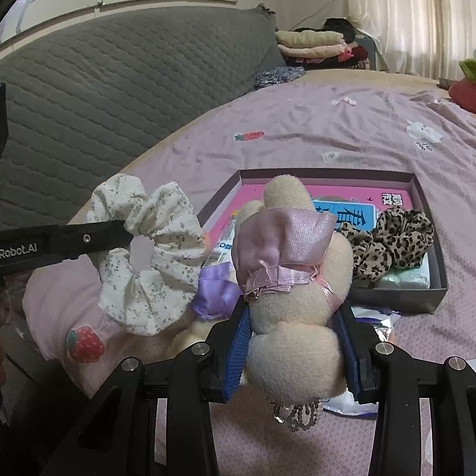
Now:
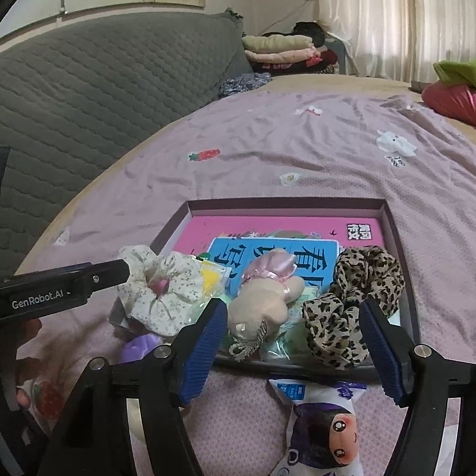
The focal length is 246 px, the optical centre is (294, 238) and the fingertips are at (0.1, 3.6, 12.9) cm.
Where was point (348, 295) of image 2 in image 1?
[386, 239]
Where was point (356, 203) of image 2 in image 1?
[390, 175]
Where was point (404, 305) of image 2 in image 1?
[431, 254]
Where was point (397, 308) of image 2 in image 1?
[427, 254]
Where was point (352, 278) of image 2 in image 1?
[389, 228]
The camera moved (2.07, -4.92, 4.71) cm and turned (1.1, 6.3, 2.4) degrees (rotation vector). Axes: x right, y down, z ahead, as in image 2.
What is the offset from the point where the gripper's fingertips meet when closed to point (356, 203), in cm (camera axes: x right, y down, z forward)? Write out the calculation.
Match in image 1: (390, 175)
Lens distortion: too large to triangulate
Depth by eye ≈ 32.9 cm
Right of the camera ≈ 8.6 cm
Down from the camera ≈ -4.9 cm
Offset = (right, down, depth) - fingertips = (8.6, -4.9, 32.9) - (0.1, 3.6, 12.9) = (8.5, -8.5, 20.0) cm
Would closing now pinch that exact spot? no
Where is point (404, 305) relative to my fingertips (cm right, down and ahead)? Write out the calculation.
Match in image 1: (431, 254)
Lens distortion: too large to triangulate
Depth by eye ≈ 20.1 cm
Right of the camera ≈ 9.9 cm
Down from the camera ≈ 6.1 cm
Offset = (right, down, depth) - fingertips = (9.9, 6.1, 20.1) - (0.1, 3.6, 12.9) = (9.8, 2.5, 7.2) cm
Would closing now pinch that exact spot? no
